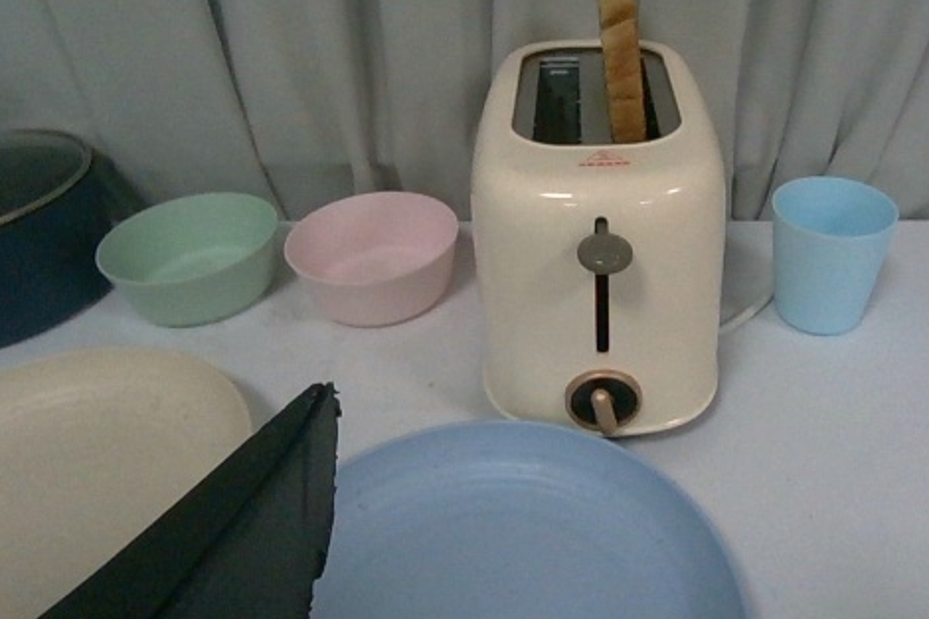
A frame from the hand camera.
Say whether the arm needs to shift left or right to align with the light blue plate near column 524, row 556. left
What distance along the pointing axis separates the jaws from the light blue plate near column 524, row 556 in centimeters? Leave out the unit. 16.0
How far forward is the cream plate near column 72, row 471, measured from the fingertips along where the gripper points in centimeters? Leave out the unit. 21.7
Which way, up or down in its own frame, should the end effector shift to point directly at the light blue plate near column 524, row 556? down
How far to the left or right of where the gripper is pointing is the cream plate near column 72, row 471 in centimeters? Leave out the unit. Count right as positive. -27.4
